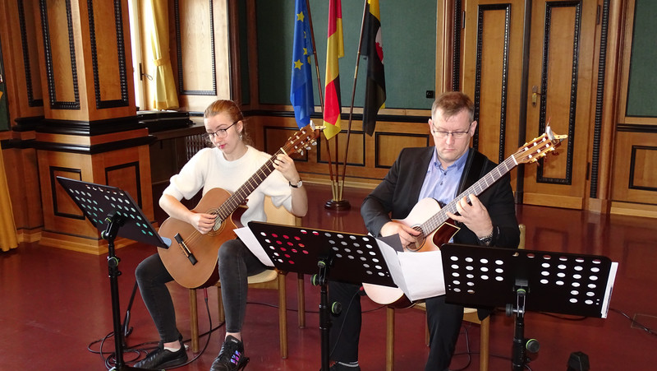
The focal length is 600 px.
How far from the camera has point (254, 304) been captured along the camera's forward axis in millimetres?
3566

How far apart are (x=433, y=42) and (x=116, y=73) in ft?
10.6

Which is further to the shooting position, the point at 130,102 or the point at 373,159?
the point at 373,159

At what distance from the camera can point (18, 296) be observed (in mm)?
3723

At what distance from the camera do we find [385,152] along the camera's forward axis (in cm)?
672

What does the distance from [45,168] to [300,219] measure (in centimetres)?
269

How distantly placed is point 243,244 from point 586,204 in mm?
4133

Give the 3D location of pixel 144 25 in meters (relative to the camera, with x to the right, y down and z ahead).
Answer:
(-2.07, -1.80, 6.77)

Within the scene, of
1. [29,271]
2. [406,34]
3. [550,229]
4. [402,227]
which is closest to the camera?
[402,227]

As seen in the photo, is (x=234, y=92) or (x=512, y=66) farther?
(x=234, y=92)

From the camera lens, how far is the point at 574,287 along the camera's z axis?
1742mm

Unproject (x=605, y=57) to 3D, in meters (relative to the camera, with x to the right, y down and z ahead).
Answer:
(2.48, -1.15, 5.37)

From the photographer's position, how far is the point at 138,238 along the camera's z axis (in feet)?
8.23

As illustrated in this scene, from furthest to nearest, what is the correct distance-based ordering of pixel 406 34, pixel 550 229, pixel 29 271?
pixel 406 34 > pixel 550 229 > pixel 29 271

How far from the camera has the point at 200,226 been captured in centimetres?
270

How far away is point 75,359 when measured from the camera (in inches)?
115

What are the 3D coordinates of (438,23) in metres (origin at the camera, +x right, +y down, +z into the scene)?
(1.11, -1.64, 6.09)

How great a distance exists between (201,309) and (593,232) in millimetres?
3281

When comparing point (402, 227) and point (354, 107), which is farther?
point (354, 107)

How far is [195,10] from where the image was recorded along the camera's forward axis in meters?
6.86

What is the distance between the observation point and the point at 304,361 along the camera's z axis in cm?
286

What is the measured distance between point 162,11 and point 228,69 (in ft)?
3.15

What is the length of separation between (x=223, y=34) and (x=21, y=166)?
289 cm
